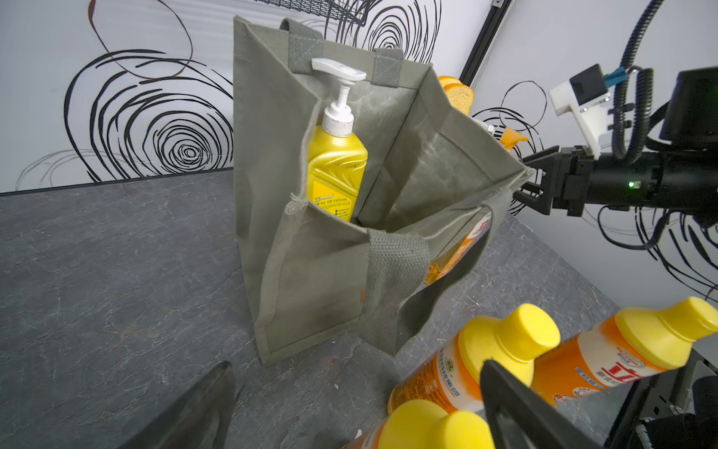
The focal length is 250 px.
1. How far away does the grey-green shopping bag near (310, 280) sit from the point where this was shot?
21.4 cm
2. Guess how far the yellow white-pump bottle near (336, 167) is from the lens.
30.0 cm
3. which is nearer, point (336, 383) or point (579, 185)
point (579, 185)
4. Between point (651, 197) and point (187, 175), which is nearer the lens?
point (651, 197)
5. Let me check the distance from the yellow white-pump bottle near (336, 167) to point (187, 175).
38.2 cm
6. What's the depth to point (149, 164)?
50.3 cm
